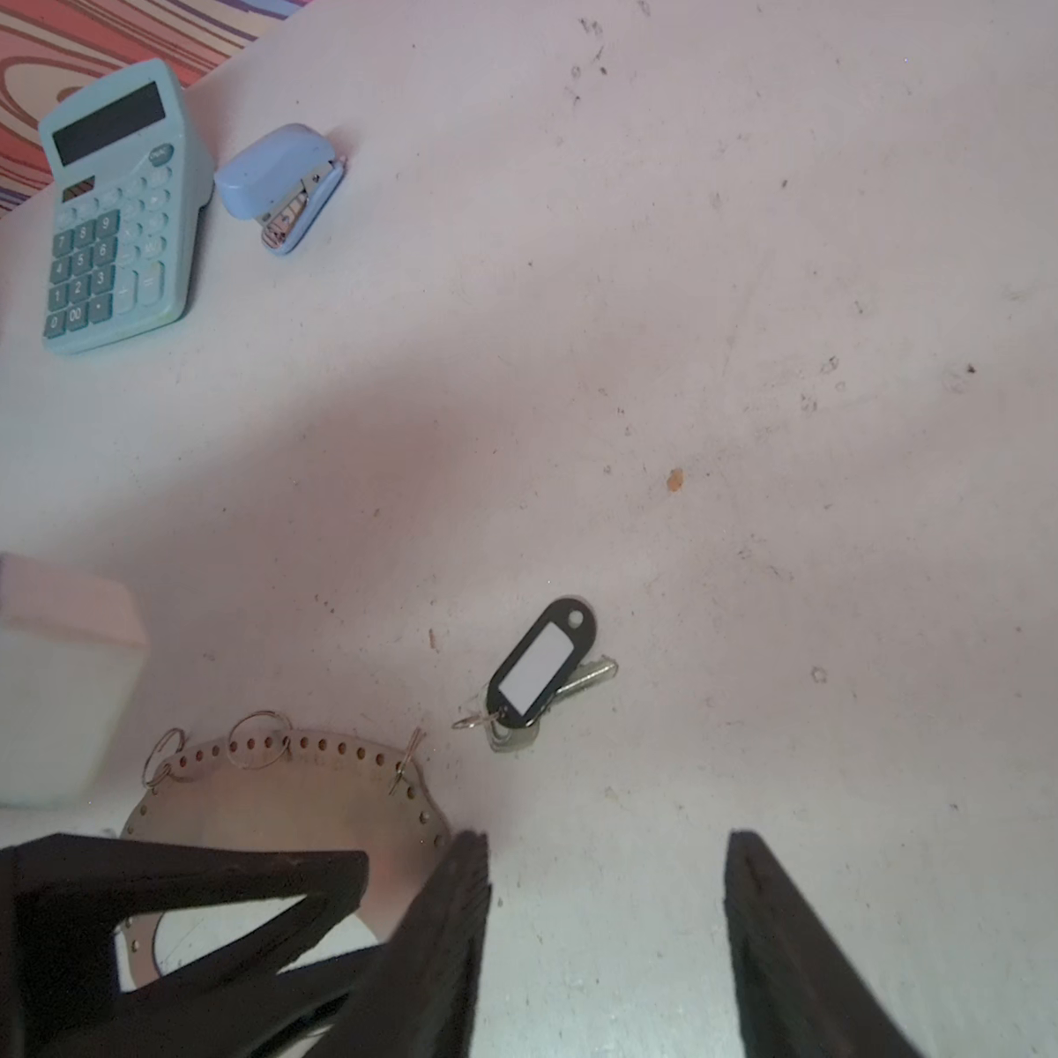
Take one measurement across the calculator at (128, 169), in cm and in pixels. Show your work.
Real span ≈ 15.4 cm
Opposite edges: (128, 67), (128, 338)
Apparent span = 338 - 67 = 271 px
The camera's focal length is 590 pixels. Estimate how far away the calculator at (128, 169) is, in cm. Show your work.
Depth = focal length × real span / apparent span = 590 × 15.4 / 271 = 33.5 cm
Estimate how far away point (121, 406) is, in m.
0.350
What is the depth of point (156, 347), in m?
0.353
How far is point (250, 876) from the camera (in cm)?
16.8
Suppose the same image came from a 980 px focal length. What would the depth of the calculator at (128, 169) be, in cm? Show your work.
Depth = focal length × real span / apparent span = 980 × 15.4 / 271 = 55.7 cm
